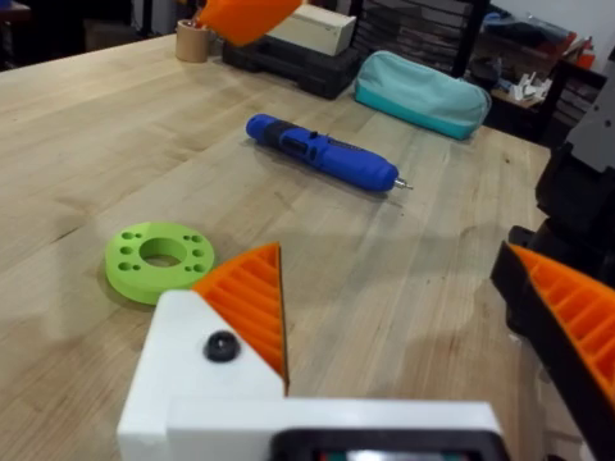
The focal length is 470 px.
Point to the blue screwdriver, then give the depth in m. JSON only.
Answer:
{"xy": [322, 151], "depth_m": 0.581}

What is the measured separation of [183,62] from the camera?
2.730ft

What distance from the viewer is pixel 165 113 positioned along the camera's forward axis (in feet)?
2.101

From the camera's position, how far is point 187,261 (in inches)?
14.65

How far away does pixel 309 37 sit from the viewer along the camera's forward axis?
86.6 centimetres

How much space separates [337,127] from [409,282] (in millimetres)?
365

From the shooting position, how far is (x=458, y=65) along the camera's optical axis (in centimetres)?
167.6

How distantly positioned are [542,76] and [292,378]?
1.850 meters

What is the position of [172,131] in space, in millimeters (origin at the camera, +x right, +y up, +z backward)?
(-177, 129, -601)

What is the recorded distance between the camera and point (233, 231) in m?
0.456

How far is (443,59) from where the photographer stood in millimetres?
1742

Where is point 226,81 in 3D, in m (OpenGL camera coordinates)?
(-0.141, 0.258, -0.803)

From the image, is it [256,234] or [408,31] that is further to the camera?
[408,31]

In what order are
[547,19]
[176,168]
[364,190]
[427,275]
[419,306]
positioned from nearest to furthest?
1. [419,306]
2. [427,275]
3. [176,168]
4. [364,190]
5. [547,19]

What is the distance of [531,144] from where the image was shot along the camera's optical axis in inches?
35.75

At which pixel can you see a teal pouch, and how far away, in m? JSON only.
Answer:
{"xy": [419, 88], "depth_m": 0.828}

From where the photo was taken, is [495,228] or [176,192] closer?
[176,192]

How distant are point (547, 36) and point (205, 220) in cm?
179.6

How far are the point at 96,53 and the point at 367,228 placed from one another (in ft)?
1.859
